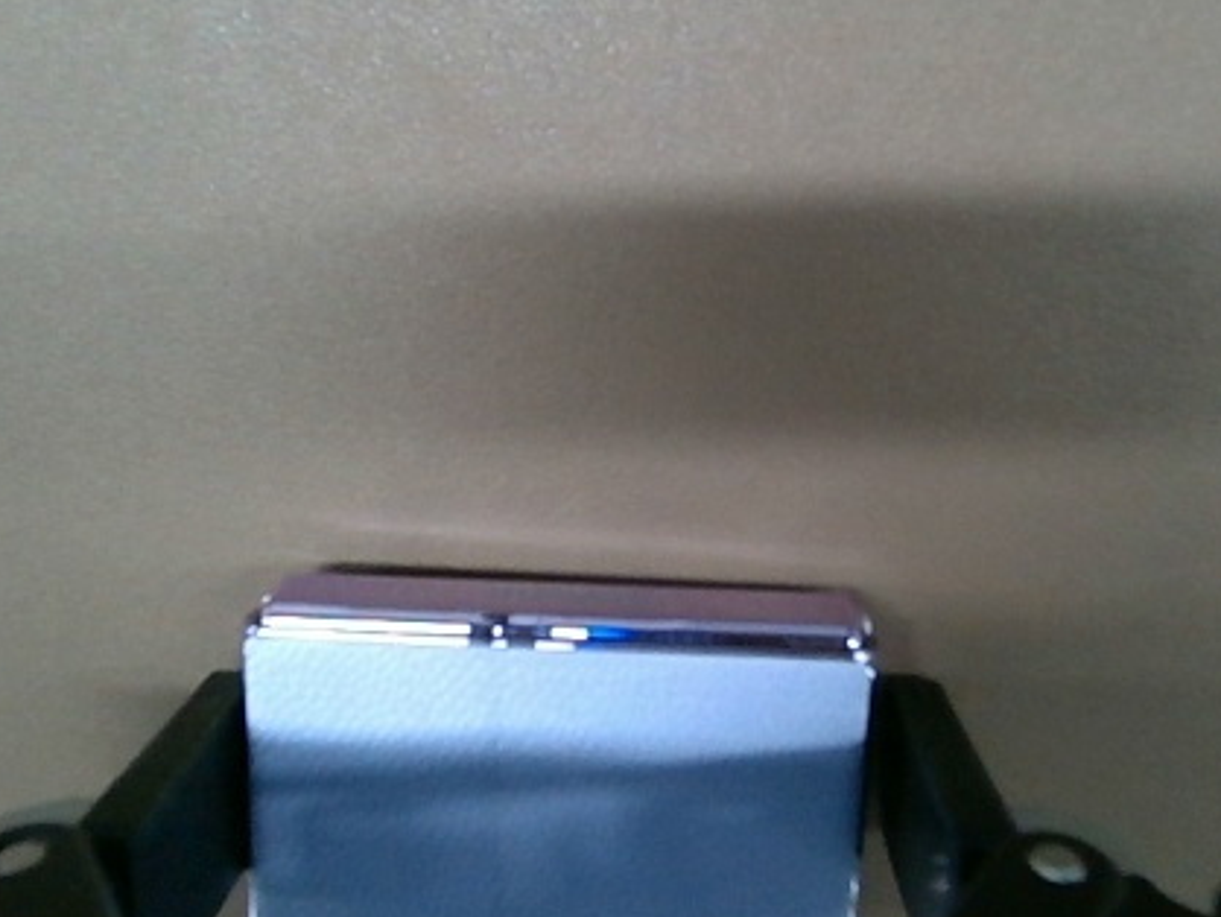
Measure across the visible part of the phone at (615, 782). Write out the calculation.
Real size ≈ 7.3 cm
Opposite edges: (252, 782), (863, 782)
Size in pixels = 863 - 252 = 611 px
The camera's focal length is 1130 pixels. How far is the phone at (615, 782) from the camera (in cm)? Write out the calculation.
Distance = focal length * real size / size in pixels = 1130 * 7.3 / 611 = 13.5 cm
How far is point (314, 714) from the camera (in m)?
0.134
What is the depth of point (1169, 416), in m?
0.138
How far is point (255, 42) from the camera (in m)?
0.137
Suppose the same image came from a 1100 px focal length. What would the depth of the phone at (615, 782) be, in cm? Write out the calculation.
Distance = focal length * real size / size in pixels = 1100 * 7.3 / 611 = 13.1 cm
